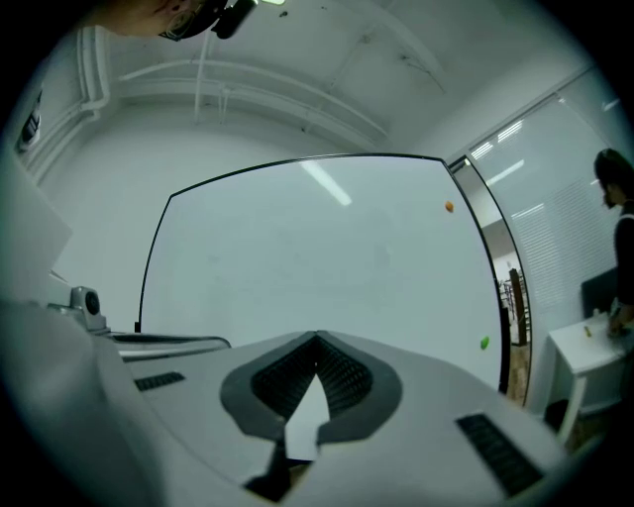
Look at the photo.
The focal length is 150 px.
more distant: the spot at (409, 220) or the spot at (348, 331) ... the spot at (409, 220)
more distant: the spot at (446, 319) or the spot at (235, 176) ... the spot at (235, 176)
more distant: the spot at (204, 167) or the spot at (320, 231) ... the spot at (204, 167)
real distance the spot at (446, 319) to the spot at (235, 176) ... 31 inches
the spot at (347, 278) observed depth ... 13 inches
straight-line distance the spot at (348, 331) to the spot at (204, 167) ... 59 inches
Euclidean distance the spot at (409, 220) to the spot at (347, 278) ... 9 inches
